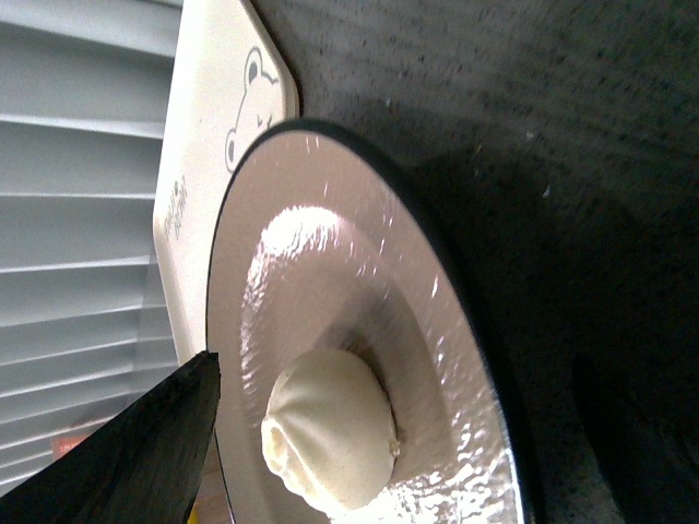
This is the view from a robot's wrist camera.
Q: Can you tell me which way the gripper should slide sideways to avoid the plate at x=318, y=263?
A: Right
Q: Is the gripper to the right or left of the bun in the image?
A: Right
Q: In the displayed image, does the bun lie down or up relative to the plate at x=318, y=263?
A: Down
